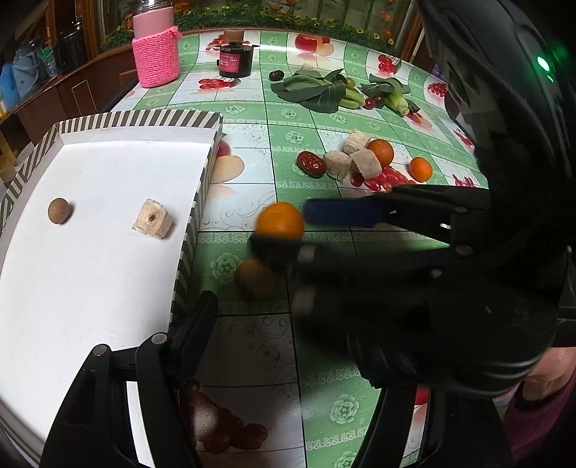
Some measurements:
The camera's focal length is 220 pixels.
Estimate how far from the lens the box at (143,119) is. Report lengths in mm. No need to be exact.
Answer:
168
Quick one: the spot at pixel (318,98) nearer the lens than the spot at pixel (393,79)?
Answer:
yes
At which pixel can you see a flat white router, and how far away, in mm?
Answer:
no flat white router in this image
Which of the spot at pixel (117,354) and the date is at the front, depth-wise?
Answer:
spot at pixel (117,354)
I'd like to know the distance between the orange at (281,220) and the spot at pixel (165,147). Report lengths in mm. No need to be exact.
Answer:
147
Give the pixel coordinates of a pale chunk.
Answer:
(153,219)
